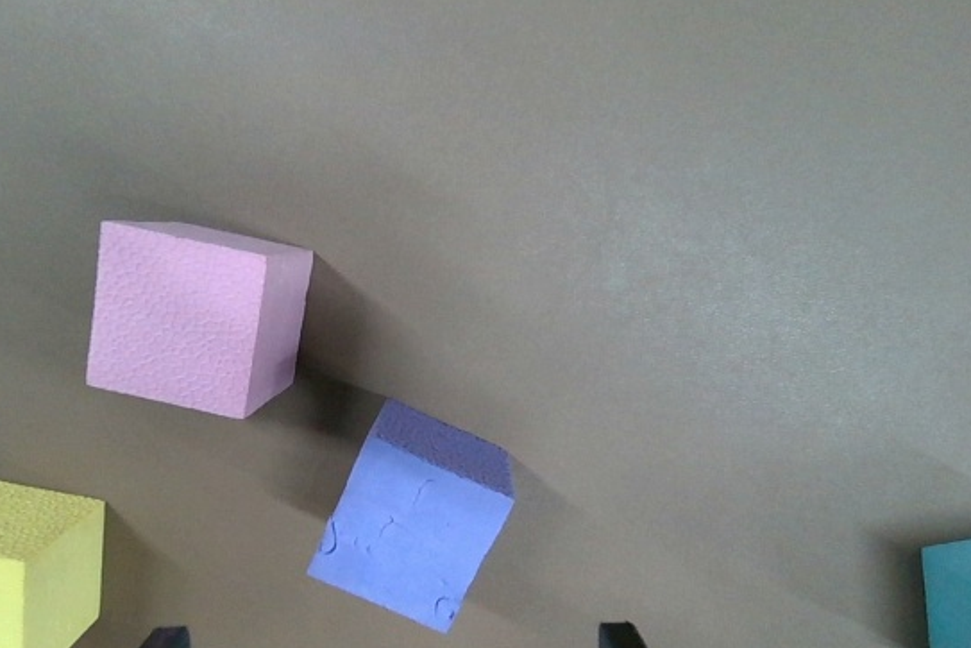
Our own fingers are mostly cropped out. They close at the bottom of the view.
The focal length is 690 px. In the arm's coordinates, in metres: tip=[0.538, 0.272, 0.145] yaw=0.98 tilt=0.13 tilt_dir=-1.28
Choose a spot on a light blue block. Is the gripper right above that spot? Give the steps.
Light blue block: pixel (421, 514)
Going straight down, the gripper lands at: (429, 492)
Gap right in the picture ≈ -0.004 m
Gap up in the picture ≈ -0.009 m
Picture right, in the arm's axes = (cos(yaw), sin(yaw)) = (cos(0.98), sin(0.98)) = (0.557, 0.830)
Picture up, in the arm's axes = (-sin(yaw), cos(yaw)) = (-0.830, 0.557)
Move = gap right * picture right + gap up * picture up = -0.004 * (0.557, 0.830) + (-0.009) * (-0.830, 0.557) = (0.005, -0.008) m
Target = tip + move = (0.538, 0.272) + (0.005, -0.008) = (0.543, 0.264) m
Distance to move = sqrt(0.005^2 + (-0.008)^2) = 0.009 m
Lined up (within 0.02 m)? 0.009 < 0.02, so yes
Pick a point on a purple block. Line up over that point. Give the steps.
Purple block: pixel (197, 315)
Going straight down, the gripper lands at: (429, 492)
Gap right in the picture ≈ -0.079 m
Gap up in the picture ≈ 0.066 m
Picture right, in the arm's axes = (cos(yaw), sin(yaw)) = (cos(0.98), sin(0.98)) = (0.557, 0.830)
Picture up, in the arm's axes = (-sin(yaw), cos(yaw)) = (-0.830, 0.557)
Move = gap right * picture right + gap up * picture up = -0.079 * (0.557, 0.830) + 0.066 * (-0.830, 0.557) = (-0.099, -0.029) m
Target = tip + move = (0.538, 0.272) + (-0.099, -0.029) = (0.439, 0.243) m
Distance to move = sqrt((-0.099)^2 + (-0.029)^2) = 0.103 m
Lined up before the move (within 0.02 m)? 0.103 >= 0.02, so no
